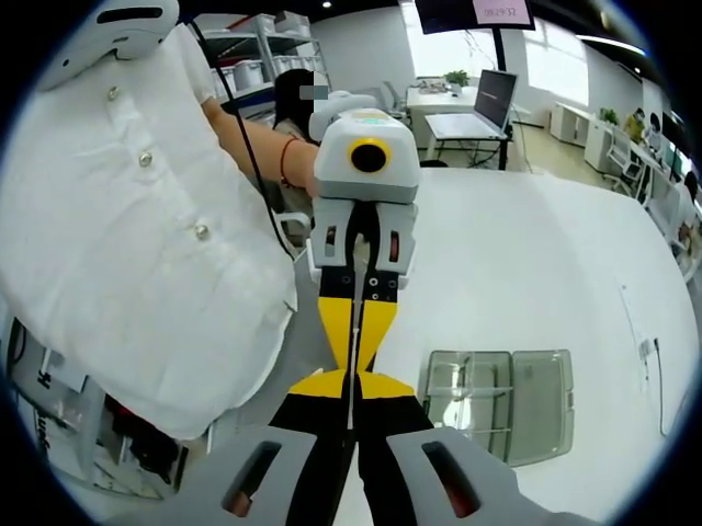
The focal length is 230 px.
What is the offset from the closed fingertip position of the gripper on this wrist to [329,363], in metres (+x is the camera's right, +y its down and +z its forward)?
(-0.035, 0.070, 0.176)

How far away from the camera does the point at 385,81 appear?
2.811 m

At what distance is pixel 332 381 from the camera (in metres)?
0.095

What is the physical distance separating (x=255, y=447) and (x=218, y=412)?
0.179 meters

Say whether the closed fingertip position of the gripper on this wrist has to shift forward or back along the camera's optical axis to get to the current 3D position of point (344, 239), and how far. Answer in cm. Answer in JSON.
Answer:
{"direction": "forward", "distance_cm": 3.6}

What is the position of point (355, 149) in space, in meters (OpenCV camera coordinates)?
(0.002, -0.073, 0.131)

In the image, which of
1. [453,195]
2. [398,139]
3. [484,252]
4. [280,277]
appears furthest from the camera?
[453,195]

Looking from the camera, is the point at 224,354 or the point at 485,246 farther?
the point at 485,246

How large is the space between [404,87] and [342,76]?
1.048 m

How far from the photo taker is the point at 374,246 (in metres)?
0.169

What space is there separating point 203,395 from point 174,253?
124 millimetres

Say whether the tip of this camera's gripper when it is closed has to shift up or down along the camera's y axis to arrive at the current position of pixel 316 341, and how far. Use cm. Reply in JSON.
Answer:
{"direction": "down", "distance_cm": 3.7}

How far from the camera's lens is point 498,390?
0.785 ft

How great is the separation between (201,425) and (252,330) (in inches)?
4.80

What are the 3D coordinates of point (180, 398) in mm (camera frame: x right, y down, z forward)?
(-146, 111, 134)

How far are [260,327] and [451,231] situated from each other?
0.435 meters

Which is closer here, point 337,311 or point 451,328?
point 337,311

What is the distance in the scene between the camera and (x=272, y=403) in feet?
0.720

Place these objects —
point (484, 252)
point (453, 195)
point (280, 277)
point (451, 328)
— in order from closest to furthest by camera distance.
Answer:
point (280, 277) → point (451, 328) → point (484, 252) → point (453, 195)

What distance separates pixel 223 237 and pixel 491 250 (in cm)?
47.0

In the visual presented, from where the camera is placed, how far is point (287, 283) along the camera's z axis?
10.09 inches

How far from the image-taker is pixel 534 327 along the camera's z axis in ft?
0.954

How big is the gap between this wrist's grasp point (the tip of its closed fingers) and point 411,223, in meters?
0.113

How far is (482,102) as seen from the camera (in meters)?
0.667

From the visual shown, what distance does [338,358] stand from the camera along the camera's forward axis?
5.10 inches

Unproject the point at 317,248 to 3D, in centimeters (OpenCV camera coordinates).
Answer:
(-2.4, -1.4, 15.9)

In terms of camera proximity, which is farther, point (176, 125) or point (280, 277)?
point (280, 277)
